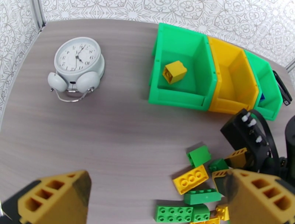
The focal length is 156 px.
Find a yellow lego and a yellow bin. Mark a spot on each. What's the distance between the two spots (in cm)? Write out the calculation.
Yellow lego: at (174, 71), depth ~ 31.3 cm
Yellow bin: at (232, 81), depth ~ 38.5 cm
Gap across the image ~ 17.5 cm
Depth gap = 38.5 - 31.3 = 7.2 cm
Straight-line distance = sqrt(gap across the image**2 + depth gap**2) = sqrt(17.5**2 + 7.2**2) = 18.9 cm
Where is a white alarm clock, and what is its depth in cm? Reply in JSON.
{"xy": [77, 62], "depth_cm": 26.5}
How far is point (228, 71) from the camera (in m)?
0.402
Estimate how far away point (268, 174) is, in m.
0.151
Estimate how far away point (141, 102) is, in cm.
30.7
